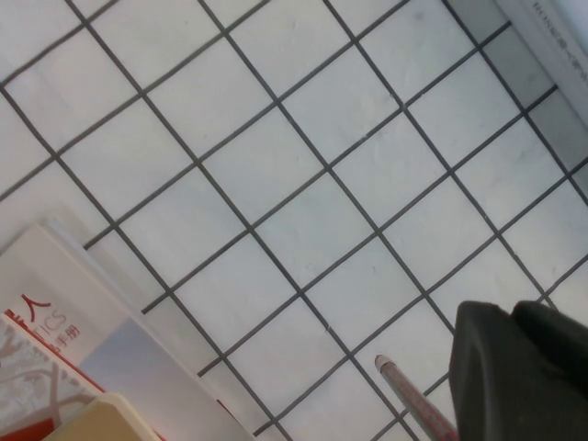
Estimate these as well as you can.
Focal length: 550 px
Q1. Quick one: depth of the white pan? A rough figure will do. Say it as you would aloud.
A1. No white pan in this image.

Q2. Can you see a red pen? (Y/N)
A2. Y.

